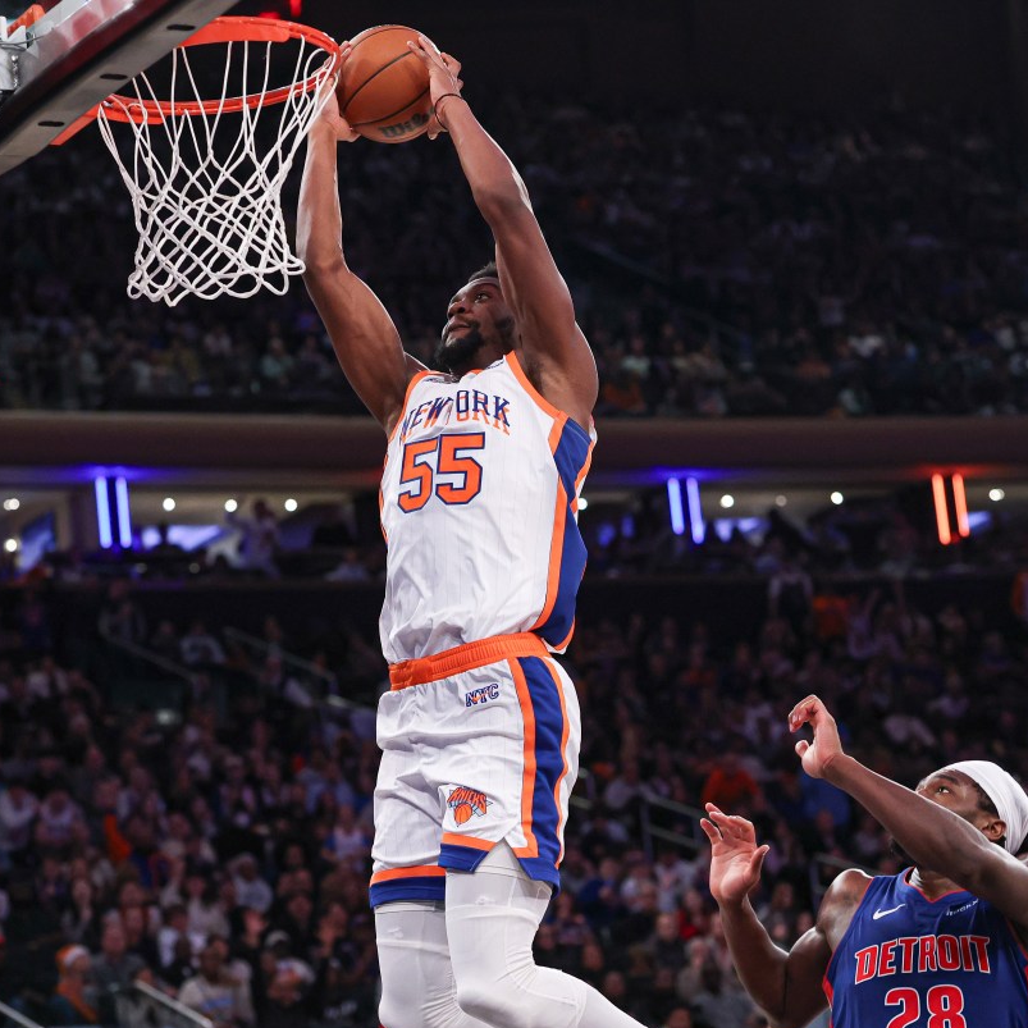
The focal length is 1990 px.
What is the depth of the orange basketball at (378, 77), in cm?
515.6
